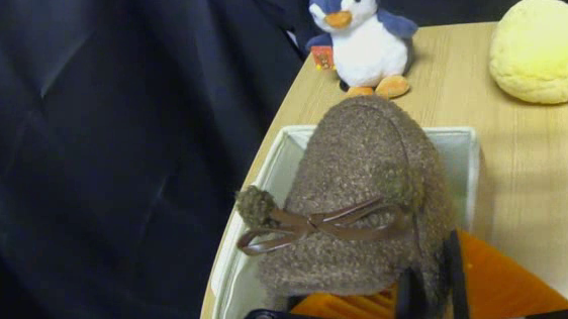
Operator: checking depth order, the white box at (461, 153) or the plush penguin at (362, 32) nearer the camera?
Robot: the white box
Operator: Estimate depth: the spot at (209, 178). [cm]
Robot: 95.2 cm
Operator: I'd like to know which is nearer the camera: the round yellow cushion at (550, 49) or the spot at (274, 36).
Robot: the round yellow cushion at (550, 49)
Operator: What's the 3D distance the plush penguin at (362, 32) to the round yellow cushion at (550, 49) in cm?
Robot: 25.8 cm
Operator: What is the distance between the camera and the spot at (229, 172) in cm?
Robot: 101.4 cm
